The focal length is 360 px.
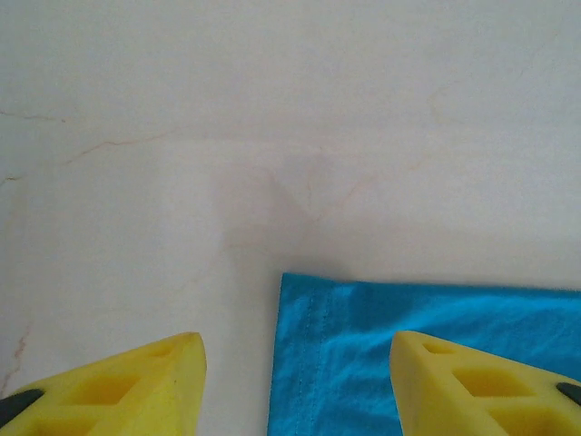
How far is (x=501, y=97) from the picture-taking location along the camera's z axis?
0.141m

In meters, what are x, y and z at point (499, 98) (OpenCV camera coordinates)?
(0.083, -0.047, 0.141)

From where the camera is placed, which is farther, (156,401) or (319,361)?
(319,361)

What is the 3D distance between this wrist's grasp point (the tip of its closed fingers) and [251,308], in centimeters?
6.0

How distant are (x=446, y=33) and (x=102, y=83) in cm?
13.7

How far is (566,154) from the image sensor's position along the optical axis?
0.143 meters

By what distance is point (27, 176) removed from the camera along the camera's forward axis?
14.4cm

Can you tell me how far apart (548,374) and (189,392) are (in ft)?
0.246

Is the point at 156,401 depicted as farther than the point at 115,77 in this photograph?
No

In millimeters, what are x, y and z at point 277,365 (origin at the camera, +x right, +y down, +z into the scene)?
(-6, 62, 150)

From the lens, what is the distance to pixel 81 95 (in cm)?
14.1

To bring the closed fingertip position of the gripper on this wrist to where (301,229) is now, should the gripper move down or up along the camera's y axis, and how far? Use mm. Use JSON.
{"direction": "up", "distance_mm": 30}

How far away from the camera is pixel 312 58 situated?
0.457 feet

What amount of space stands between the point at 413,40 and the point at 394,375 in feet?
0.398

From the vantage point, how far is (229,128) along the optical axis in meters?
0.142

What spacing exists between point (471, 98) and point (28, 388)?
6.39 inches

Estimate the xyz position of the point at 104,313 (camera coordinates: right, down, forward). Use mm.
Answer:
(-79, 41, 150)

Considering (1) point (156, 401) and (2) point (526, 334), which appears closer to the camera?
(1) point (156, 401)

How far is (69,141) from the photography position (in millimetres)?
143

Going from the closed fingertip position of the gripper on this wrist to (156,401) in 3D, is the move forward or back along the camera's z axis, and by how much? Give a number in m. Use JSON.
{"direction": "back", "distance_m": 0.029}

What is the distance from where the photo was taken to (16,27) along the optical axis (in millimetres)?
138

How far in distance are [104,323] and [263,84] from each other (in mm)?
120

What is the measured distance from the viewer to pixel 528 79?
0.140 metres

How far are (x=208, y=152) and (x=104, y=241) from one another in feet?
0.187

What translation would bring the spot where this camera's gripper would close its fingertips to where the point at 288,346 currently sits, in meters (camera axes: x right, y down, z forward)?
(-0.003, 0.019, 0.056)
